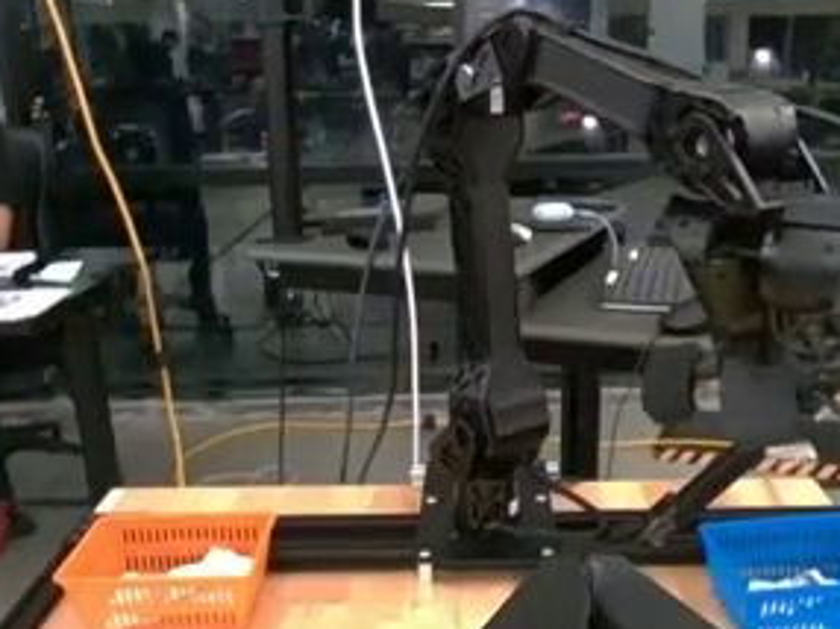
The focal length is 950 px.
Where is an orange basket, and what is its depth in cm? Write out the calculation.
Position in the image: (127, 598)
Opposite edges: (57, 574), (262, 574)
Size in the image = 262 − 57 = 205 px
Real size ≈ 16.4 cm
Distance from the camera = focal length × real size / size in the image = 950 × 16.4 / 205 = 76.0 cm
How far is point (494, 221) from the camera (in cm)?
76.8
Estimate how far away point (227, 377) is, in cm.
344.4
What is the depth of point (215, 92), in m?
3.160
